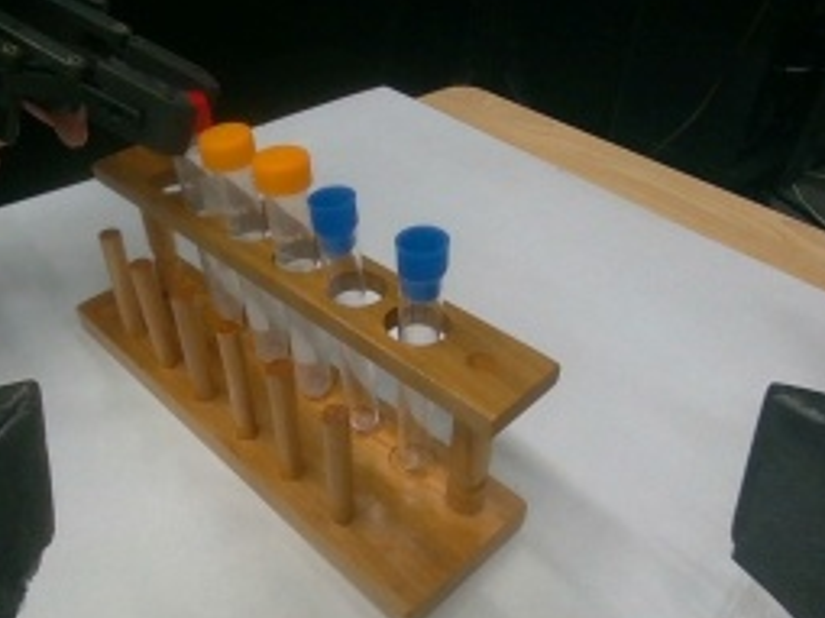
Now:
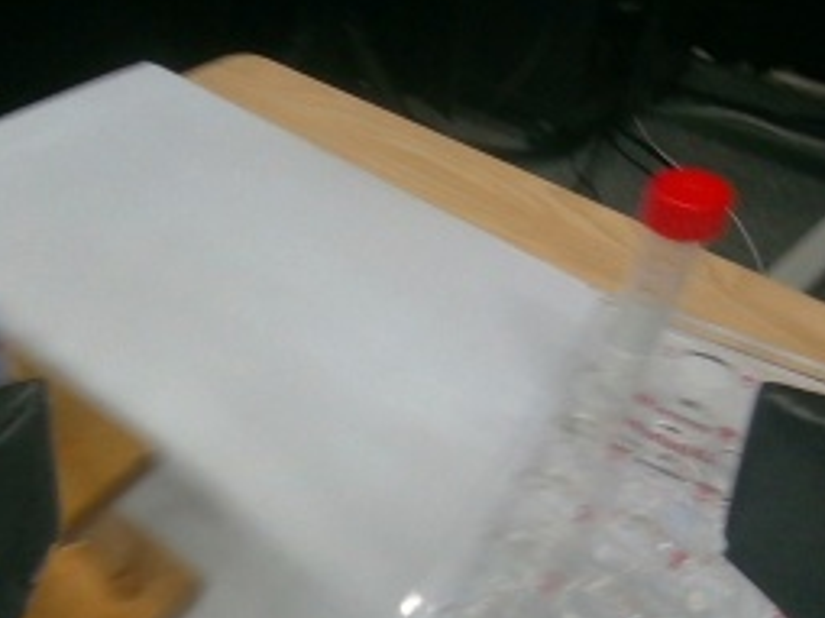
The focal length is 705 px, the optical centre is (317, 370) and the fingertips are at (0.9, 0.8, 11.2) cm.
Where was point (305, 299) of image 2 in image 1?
[573, 293]
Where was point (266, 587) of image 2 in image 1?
[577, 524]
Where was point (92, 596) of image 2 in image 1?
[441, 509]
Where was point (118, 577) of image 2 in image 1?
[471, 492]
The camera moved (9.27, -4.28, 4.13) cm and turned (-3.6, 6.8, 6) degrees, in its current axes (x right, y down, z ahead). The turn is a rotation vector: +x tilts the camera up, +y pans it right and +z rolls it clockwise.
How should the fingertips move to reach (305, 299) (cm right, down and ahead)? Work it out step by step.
Same point in image 1: (573, 293)
Lens distortion: small
With the camera's turn undone = (573, 293) rotated by (3.6, -6.8, -6) degrees = (473, 230)
Parallax in x = 473 − 305 = 168 px
Pixels from centre = 473 − 317 = 156 px
Depth = (focal length × move right − pixels from centre × move ahead) / parallax = (705 × 9.27 − 156 × 4.13) / 168 = (6535.35 − 644.28) / 168 = 5891.07 / 168 = 35.1 cm
Right of the camera = (x − centre x) × depth / focal length = (305 − 317) × 35.1 / 705 = -0.6 cm
Down from the camera = (y − centre y) × depth / focal length = (299 − 370) × 35.1 / 705 = -3.5 cm
From the fingertips = (right, down, depth) − fingertips = (-0.6, -3.5, 35.1) − (0.9, 0.8, 11.2) = (-1.5, -4.3, 23.9) cm
Between the fingers? no
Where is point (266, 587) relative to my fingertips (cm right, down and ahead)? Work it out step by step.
Same point in image 1: (577, 524)
Lens distortion: small
With the camera's turn undone = (577, 524) rotated by (3.6, -6.8, -6) degrees = (495, 451)
Parallax in x = 495 − 266 = 229 px
Pixels from centre = 495 − 317 = 178 px
Depth = (focal length × move right − pixels from centre × move ahead) / parallax = (705 × 9.27 − 178 × 4.13) / 229 = (6535.35 − 735.14) / 229 = 5800.21 / 229 = 25.3 cm
Right of the camera = (x − centre x) × depth / focal length = (266 − 317) × 25.3 / 705 = -1.8 cm
Down from the camera = (y − centre y) × depth / focal length = (587 − 370) × 25.3 / 705 = 7.8 cm
From the fingertips = (right, down, depth) − fingertips = (-1.8, 7.8, 25.3) − (0.9, 0.8, 11.2) = (-2.7, 7.0, 14.1) cm
Between the fingers? no
